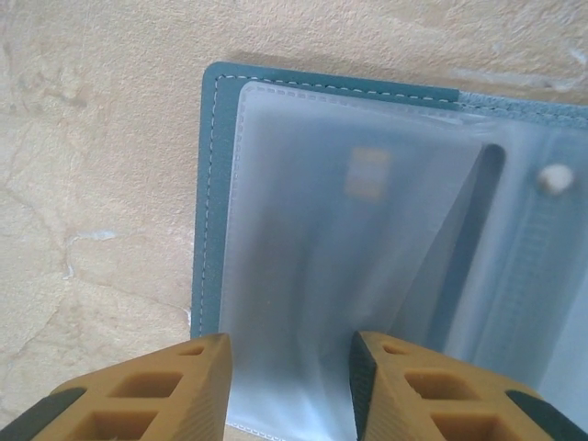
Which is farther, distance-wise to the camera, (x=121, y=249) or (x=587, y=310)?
(x=121, y=249)

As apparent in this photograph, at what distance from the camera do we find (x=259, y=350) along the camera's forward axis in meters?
0.10

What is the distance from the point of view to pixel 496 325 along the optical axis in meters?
0.09

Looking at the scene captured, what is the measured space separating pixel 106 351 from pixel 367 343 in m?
0.10

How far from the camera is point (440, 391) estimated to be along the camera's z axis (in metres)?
0.07

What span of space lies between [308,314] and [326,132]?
0.152ft

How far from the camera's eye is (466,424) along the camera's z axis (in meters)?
0.06

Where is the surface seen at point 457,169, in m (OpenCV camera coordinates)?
(0.036, -0.011, 0.078)

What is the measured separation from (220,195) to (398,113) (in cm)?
4.8

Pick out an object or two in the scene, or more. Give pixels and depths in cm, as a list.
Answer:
- cloudy plastic sleeve [304,230]: 8.9 cm
- small pale stud [553,178]: 7.6 cm

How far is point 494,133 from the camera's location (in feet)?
0.25

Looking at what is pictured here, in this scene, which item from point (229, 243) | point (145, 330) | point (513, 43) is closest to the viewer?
point (513, 43)

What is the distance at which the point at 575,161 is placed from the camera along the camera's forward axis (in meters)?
0.07

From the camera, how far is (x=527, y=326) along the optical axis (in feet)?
0.28

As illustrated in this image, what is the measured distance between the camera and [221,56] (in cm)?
9.1

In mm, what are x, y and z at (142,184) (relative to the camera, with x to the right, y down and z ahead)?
(-44, -10, 106)

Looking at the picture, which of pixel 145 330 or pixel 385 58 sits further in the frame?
pixel 145 330
